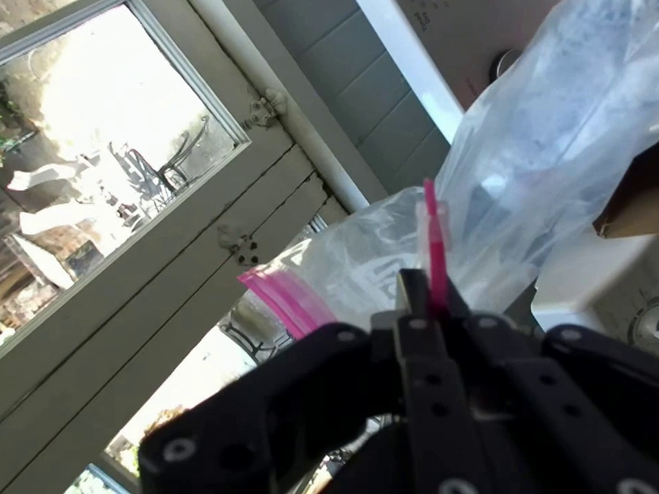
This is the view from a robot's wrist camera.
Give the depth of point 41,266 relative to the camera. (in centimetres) Approx. 56.5 cm
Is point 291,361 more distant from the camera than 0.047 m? Yes
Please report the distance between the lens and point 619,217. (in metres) Approx. 0.499 m
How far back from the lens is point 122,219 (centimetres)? Approx. 62.7 cm
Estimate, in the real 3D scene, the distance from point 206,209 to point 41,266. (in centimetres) Approx. 19.6 cm
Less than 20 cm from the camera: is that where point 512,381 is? Yes
